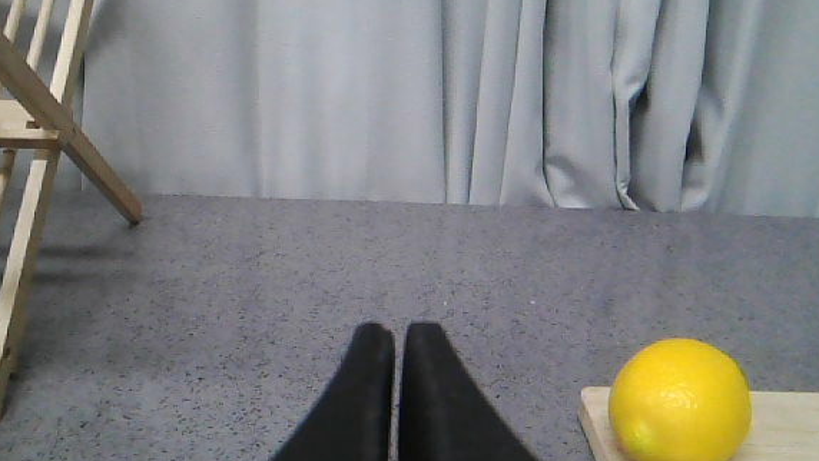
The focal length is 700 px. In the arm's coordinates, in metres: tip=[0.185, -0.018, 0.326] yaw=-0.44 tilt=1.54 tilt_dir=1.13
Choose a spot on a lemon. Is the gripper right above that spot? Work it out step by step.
Lemon: pixel (680, 413)
Where the gripper would land: below the image
Error right in the image ~ 0.149 m
Error up in the image ~ 0.183 m
Image right, in the arm's axes = (cos(yaw), sin(yaw)) = (cos(-0.44), sin(-0.44)) = (0.905, -0.426)
Image up, in the arm's axes = (-sin(yaw), cos(yaw)) = (0.426, 0.905)
Move = error right * image right + error up * image up = 0.149 * (0.905, -0.426) + 0.183 * (0.426, 0.905) = (0.213, 0.102) m
Goal = tip + move = (0.185, -0.018) + (0.213, 0.102) = (0.398, 0.084) m
Distance to move = sqrt(0.213**2 + 0.102**2) = 0.236 m
Lined up (within 0.02 m)? 0.236 >= 0.02, so no
